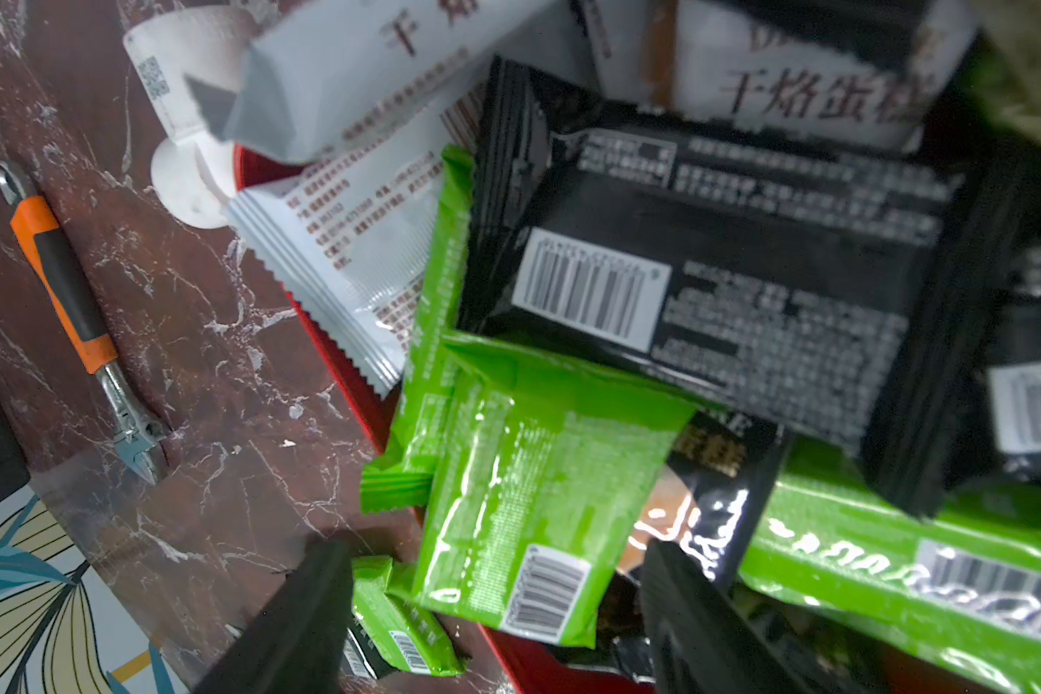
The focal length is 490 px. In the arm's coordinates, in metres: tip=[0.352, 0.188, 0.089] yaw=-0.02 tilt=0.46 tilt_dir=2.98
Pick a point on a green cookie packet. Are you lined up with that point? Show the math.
Green cookie packet: pixel (560, 428)
Going straight down, the gripper lands at: (516, 526)
Gap right in the image ≈ 0.008 m
Gap up in the image ≈ 0.024 m
Image right, in the arm's axes = (cos(yaw), sin(yaw)) = (cos(-0.02), sin(-0.02)) = (1.000, -0.020)
Image up, in the arm's axes = (-sin(yaw), cos(yaw)) = (0.020, 1.000)
Move = gap right × image right + gap up × image up = 0.008 × (1.000, -0.020) + 0.024 × (0.020, 1.000) = (0.008, 0.024) m
Goal = tip + move = (0.352, 0.188) + (0.008, 0.024) = (0.360, 0.212) m
Distance to move = √(0.008² + 0.024²) = 0.025 m
Lined up (within 0.02 m)? 0.025 ≥ 0.02, so no
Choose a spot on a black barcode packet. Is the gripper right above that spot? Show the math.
Black barcode packet: pixel (719, 260)
Going straight down, the gripper lands at: (516, 526)
Gap right in the image ≈ 0.030 m
Gap up in the image ≈ 0.056 m
Image right, in the arm's axes = (cos(yaw), sin(yaw)) = (cos(-0.02), sin(-0.02)) = (1.000, -0.020)
Image up, in the arm's axes = (-sin(yaw), cos(yaw)) = (0.020, 1.000)
Move = gap right × image right + gap up × image up = 0.030 × (1.000, -0.020) + 0.056 × (0.020, 1.000) = (0.031, 0.055) m
Goal = tip + move = (0.352, 0.188) + (0.031, 0.055) = (0.383, 0.243) m
Distance to move = √(0.031² + 0.055²) = 0.063 m
Lined up (within 0.02 m)? 0.063 ≥ 0.02, so no
